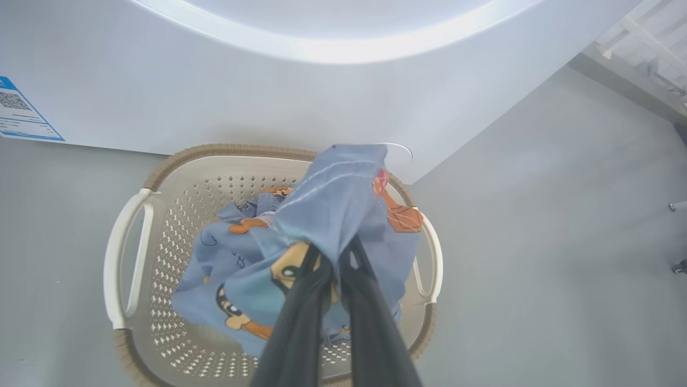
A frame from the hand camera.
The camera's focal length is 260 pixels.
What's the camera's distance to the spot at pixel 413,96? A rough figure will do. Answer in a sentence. The camera sees the spot at pixel 413,96 at a depth of 281 millimetres.
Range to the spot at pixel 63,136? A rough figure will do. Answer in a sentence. The z-distance from the camera to the spot at pixel 63,136 is 292 millimetres.
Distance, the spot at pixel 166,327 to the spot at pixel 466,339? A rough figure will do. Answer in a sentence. The Euclidean distance from the spot at pixel 166,327 to the spot at pixel 466,339 measures 416 millimetres.
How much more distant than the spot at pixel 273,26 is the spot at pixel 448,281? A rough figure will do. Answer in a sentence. The additional distance from the camera to the spot at pixel 448,281, beyond the spot at pixel 273,26, is 229 millimetres.
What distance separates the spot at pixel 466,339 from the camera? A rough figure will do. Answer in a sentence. The spot at pixel 466,339 appears at a camera distance of 414 millimetres.
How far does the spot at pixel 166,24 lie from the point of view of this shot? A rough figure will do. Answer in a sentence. From the look of it, the spot at pixel 166,24 is 191 millimetres from the camera.
